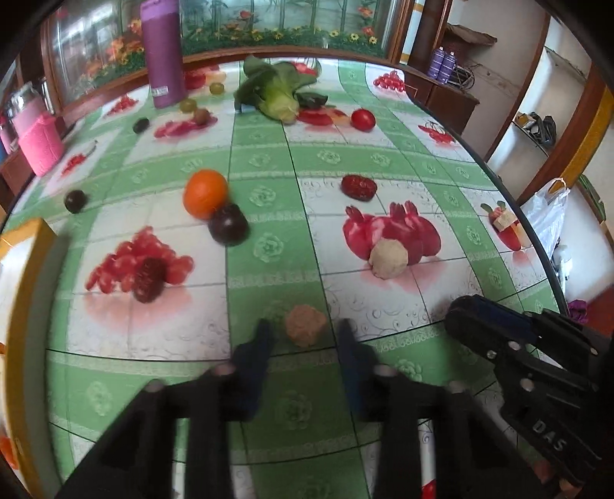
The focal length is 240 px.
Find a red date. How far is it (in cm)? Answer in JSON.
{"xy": [359, 187], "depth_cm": 17.5}
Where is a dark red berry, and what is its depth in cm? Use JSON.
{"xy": [149, 279], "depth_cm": 12.2}
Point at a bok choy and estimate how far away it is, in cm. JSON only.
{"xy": [274, 94], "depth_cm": 22.4}
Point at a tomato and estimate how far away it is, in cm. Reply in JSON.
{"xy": [363, 119], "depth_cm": 24.3}
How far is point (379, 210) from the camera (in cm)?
18.4
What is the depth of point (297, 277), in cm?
14.6
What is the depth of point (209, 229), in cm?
14.1
